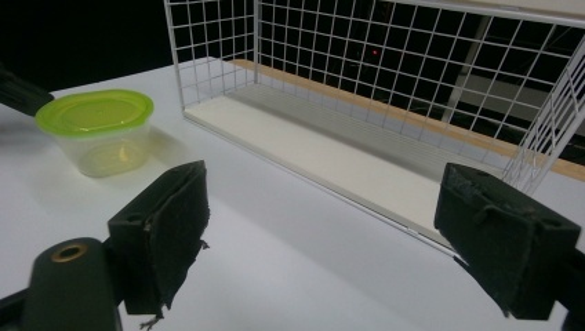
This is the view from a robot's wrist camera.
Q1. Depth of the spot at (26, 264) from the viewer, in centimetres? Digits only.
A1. 22.7

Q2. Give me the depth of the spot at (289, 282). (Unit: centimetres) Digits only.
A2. 23.0

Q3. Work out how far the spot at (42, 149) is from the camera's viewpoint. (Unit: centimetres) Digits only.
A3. 34.6

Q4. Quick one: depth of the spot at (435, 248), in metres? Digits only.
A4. 0.266

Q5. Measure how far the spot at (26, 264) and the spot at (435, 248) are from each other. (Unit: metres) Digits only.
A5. 0.333

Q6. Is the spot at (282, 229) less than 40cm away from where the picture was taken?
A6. yep

